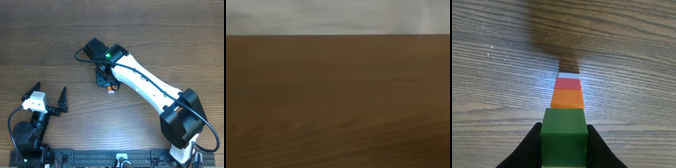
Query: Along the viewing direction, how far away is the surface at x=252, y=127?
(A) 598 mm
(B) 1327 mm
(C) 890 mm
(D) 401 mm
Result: D
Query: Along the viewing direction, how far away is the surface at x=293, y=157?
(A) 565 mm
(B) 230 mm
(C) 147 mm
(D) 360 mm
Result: D
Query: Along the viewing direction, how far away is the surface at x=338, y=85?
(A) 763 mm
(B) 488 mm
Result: B
